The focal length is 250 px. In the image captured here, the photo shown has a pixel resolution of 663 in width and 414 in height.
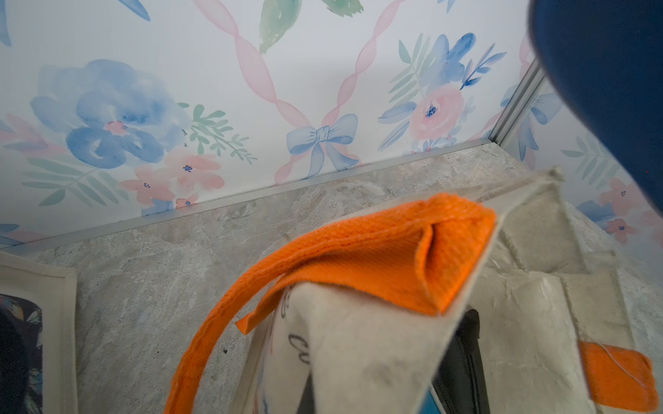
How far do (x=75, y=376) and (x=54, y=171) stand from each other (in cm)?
24.5

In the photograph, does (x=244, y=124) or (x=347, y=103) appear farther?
(x=347, y=103)

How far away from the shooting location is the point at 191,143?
383 mm

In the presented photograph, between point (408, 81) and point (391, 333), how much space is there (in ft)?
1.59

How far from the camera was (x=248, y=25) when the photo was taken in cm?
31.8

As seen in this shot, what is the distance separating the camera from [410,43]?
0.42 metres

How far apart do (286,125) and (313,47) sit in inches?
4.60

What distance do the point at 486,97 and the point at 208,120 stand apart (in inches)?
23.04

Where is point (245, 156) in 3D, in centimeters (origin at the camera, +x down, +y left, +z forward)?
(-8.0, 14.8, 43.3)

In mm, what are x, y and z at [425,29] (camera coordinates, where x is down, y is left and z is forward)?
(-269, -152, 412)

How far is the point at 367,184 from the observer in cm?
50.0

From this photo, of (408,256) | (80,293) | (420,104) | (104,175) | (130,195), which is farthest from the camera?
(420,104)

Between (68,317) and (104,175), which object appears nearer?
(68,317)

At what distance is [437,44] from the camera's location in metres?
0.44

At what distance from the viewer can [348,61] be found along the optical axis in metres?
0.40

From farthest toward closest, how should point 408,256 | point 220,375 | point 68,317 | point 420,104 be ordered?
point 420,104, point 68,317, point 220,375, point 408,256

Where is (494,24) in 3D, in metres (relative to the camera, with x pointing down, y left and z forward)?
(-0.308, -0.294, 0.457)

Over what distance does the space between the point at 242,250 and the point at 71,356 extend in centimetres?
21.4

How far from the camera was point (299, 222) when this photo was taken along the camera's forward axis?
426mm

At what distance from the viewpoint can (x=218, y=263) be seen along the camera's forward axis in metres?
0.37

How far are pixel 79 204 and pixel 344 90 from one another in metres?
0.44

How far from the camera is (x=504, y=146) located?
0.68 meters
